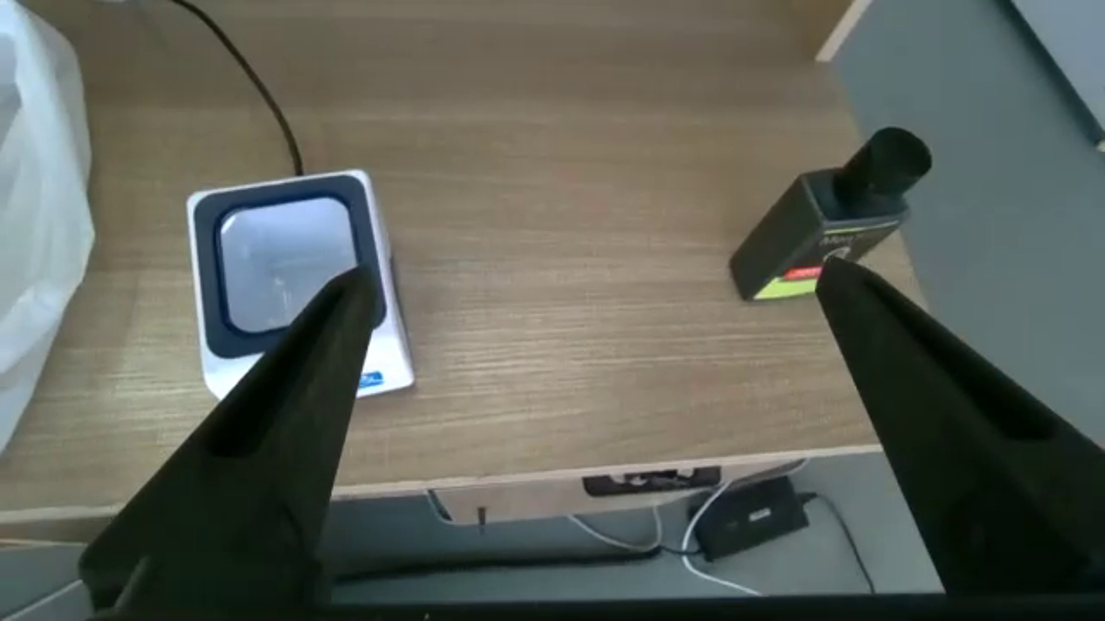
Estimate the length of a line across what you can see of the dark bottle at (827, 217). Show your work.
Real size ~ 13.4 cm
Endpoints: (735, 281), (928, 149)
Apparent size = sqrt((928 - 735)**2 + (281 - 149)**2) = 234 px
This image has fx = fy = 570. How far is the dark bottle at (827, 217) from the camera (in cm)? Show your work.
Distance = focal length * real size / apparent size = 570 * 13.4 / 234 = 32.6 cm
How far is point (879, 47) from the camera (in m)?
1.515
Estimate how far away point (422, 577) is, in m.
0.908
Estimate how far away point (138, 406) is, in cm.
31.2
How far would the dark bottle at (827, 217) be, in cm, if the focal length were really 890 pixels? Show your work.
Distance = focal length * real size / apparent size = 890 * 13.4 / 234 = 51.0 cm
